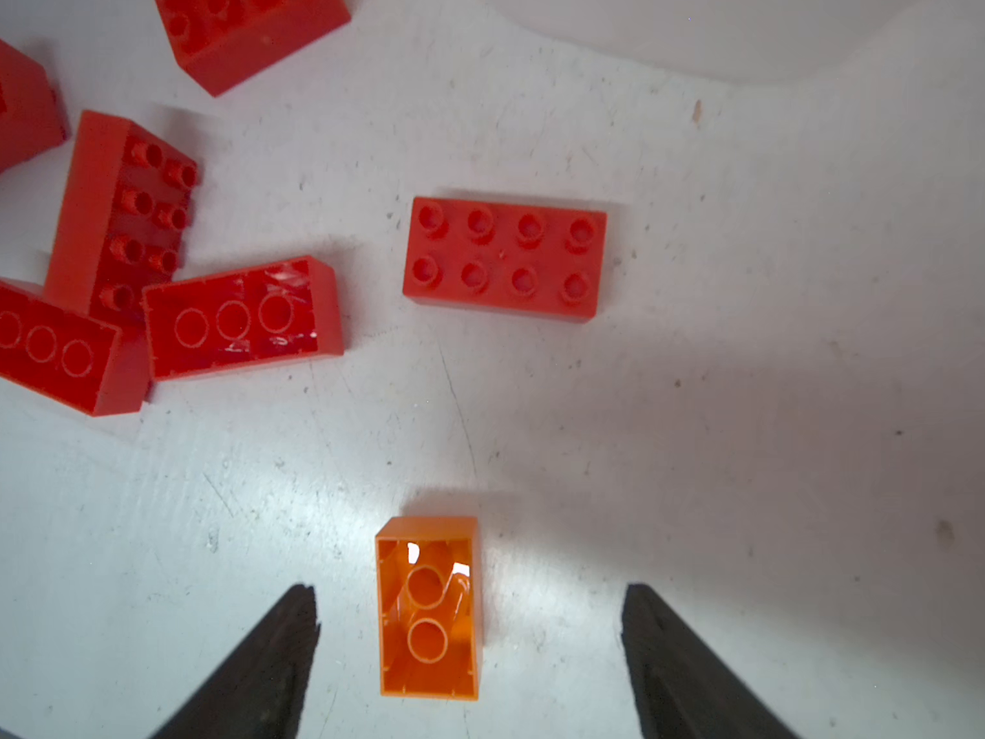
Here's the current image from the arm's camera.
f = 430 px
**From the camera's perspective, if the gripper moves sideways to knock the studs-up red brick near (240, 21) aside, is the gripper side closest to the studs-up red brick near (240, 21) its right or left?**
Left

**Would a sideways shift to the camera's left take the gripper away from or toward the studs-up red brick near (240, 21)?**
Toward

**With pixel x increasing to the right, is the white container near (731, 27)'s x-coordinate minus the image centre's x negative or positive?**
Positive

